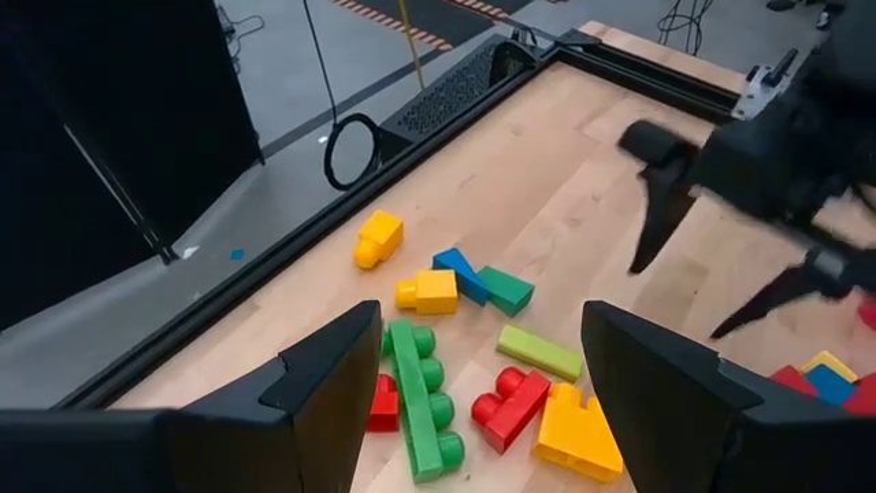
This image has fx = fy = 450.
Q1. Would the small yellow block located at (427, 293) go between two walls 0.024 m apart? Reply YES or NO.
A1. NO

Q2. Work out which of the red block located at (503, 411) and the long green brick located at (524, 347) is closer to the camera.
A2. the red block

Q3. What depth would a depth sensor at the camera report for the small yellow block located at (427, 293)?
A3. about 0.411 m

